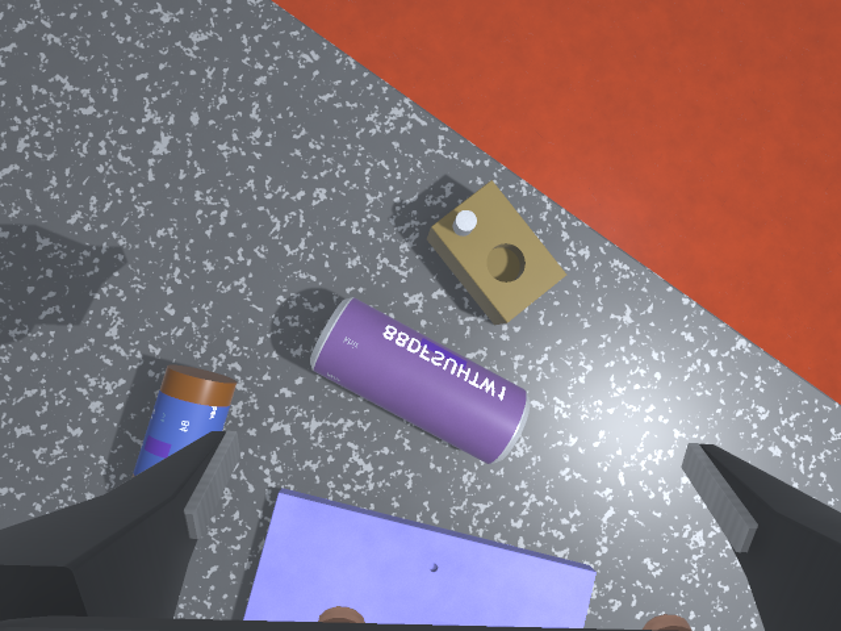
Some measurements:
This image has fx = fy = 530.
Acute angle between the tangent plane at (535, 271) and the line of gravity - 90°
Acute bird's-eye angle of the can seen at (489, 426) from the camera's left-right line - 28°
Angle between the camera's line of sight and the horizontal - 85°
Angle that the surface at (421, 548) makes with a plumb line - 90°
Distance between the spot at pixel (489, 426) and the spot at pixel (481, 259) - 10 cm
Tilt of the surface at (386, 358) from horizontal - 6°
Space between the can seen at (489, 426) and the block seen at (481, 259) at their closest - 3 cm
